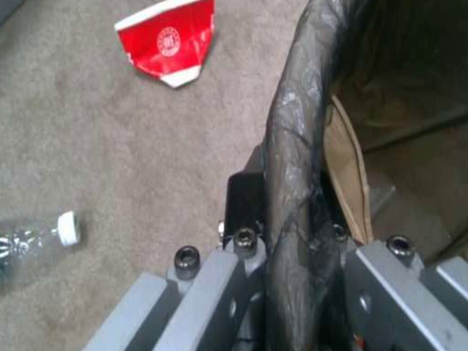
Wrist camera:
Question: How long is the crushed red-and-white cup at (x=165, y=37) in actual size, in millimeters?
Answer: 145 millimetres

